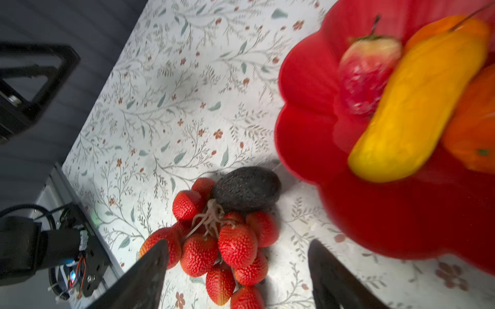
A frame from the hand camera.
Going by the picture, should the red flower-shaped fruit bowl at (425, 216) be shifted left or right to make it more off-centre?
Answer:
right
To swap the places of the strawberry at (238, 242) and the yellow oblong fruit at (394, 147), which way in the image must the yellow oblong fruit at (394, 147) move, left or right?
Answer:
left
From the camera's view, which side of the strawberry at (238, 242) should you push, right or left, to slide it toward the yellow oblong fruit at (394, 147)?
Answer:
left
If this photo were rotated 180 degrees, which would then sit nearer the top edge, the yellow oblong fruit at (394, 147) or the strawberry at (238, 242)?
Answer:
the strawberry
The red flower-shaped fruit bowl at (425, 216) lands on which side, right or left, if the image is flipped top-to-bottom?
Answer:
right
